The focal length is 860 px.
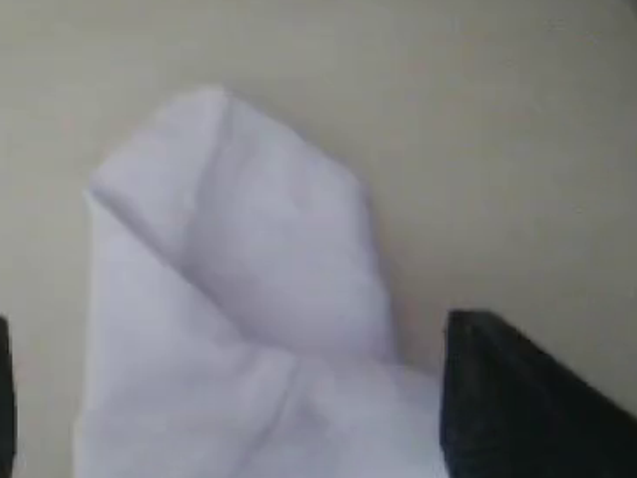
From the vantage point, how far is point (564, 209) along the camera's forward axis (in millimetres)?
222

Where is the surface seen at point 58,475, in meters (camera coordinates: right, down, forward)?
(-0.057, 0.051, 0.191)

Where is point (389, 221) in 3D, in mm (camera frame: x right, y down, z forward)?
(17, -4, 215)

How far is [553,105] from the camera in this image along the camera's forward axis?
0.228 m

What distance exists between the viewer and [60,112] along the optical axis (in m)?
0.207

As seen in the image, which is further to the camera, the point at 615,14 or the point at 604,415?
the point at 615,14

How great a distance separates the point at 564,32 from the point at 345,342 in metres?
0.101

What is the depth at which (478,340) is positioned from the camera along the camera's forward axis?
0.359 feet

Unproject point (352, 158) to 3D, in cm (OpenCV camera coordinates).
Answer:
(0.9, -2.0, 21.7)

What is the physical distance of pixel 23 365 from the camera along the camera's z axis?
194mm

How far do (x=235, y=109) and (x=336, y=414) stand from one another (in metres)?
0.076

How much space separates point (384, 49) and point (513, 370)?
5.44 inches

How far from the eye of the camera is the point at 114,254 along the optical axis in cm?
20.2

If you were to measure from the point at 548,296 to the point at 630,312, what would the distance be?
1.9 cm

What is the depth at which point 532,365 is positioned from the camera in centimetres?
10.3

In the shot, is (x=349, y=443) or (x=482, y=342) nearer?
(x=482, y=342)

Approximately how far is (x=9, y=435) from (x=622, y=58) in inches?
7.23

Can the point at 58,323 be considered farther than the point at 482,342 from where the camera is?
Yes

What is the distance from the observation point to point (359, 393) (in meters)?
0.201

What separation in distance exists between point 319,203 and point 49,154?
67mm

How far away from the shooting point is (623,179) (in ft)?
0.740
